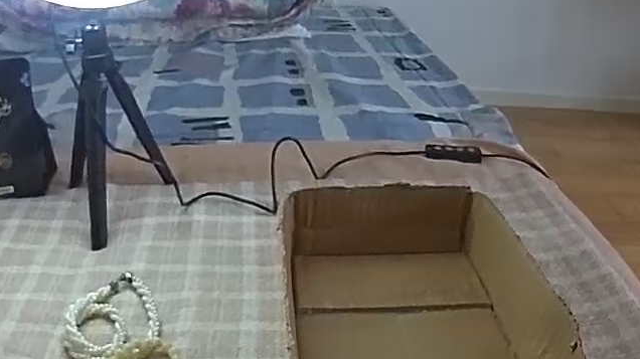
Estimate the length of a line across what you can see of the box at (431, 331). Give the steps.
True span ≈ 19.2 cm
Endpoints: (291, 347), (573, 316)
Span in the image = sqrt((573 - 291)^2 + (347 - 316)^2) = 284 px
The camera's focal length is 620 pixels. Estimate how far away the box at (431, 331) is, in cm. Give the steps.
Depth = focal length * true span / span in the image = 620 * 19.2 / 284 = 41.9 cm
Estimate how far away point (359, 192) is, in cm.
51.3
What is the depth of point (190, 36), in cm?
126.7
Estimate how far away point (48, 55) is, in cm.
117.5
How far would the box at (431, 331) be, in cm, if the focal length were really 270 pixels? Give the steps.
Depth = focal length * true span / span in the image = 270 * 19.2 / 284 = 18.3 cm
